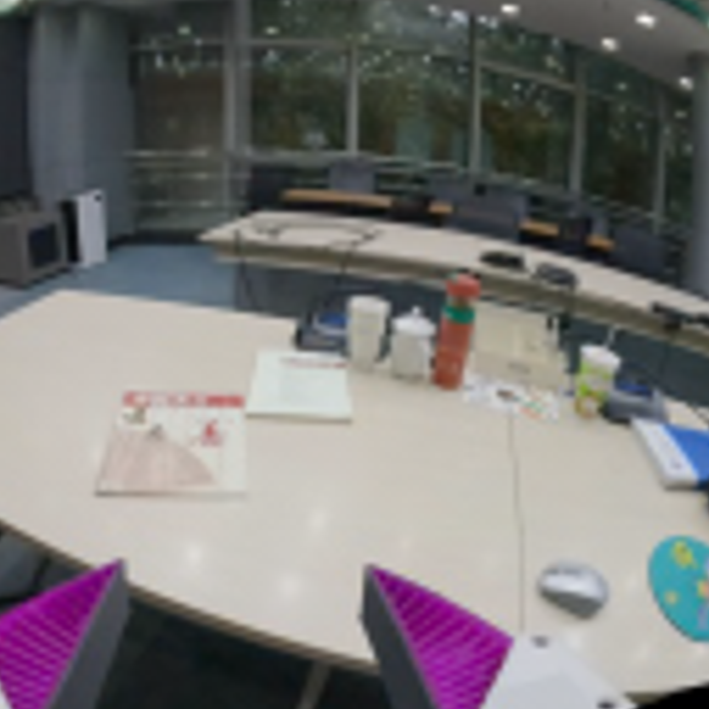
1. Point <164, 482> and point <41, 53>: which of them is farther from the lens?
point <41, 53>
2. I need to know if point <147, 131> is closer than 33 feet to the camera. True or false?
true
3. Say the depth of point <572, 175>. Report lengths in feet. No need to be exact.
~17 feet
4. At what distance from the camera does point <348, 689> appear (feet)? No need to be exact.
~3 feet
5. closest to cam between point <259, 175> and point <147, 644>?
point <147, 644>
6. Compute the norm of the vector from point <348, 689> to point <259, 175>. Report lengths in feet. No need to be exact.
~15 feet
